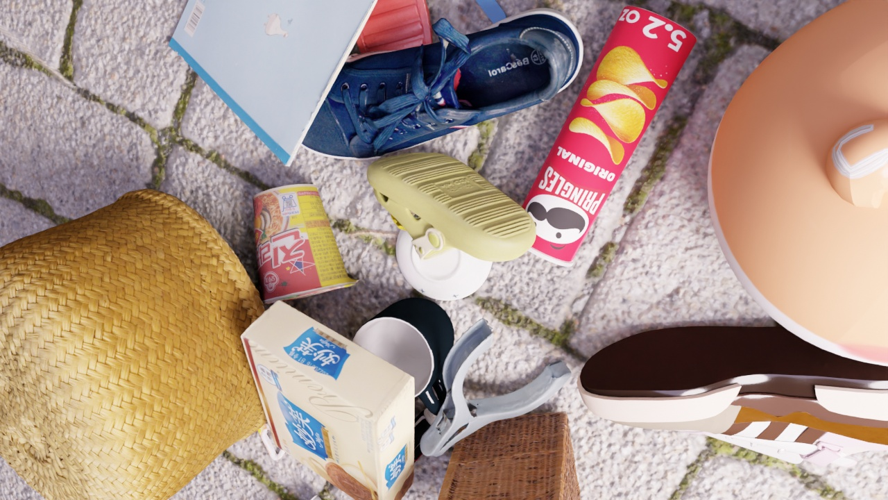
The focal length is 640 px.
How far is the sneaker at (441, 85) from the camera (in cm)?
56.6
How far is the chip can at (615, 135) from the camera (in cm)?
56.8
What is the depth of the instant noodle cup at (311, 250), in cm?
66.1
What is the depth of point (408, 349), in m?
0.599
